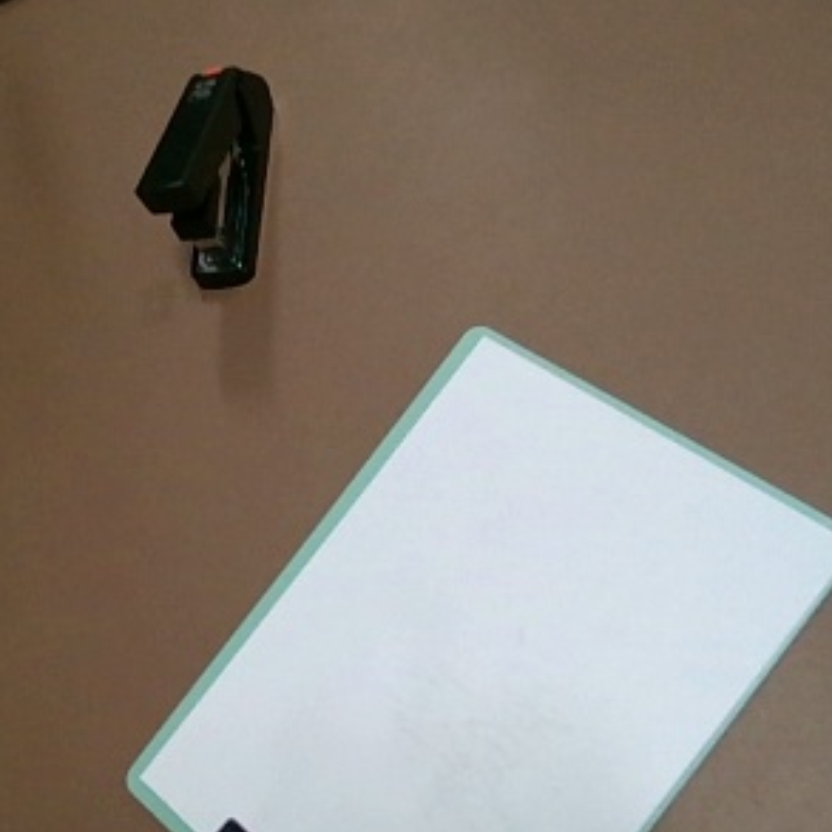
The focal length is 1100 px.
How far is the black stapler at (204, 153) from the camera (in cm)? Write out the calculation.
Physical size ≈ 11.9 cm
Endpoints: (192, 272), (213, 69)
Size in the image = √((213 - 192)² + (272 - 69)²) = 204 px
Distance from the camera = focal length × physical size / size in the image = 1100 × 11.9 / 204 = 64.2 cm
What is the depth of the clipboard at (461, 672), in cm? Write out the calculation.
Physical size ≈ 21.7 cm
Endpoints: (302, 551), (655, 819)
Size in the image = √((655 - 302)² + (819 - 551)²) = 443 px
Distance from the camera = focal length × physical size / size in the image = 1100 × 21.7 / 443 = 53.9 cm
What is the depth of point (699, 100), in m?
0.584
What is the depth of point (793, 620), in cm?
48.4
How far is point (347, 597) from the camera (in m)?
0.567
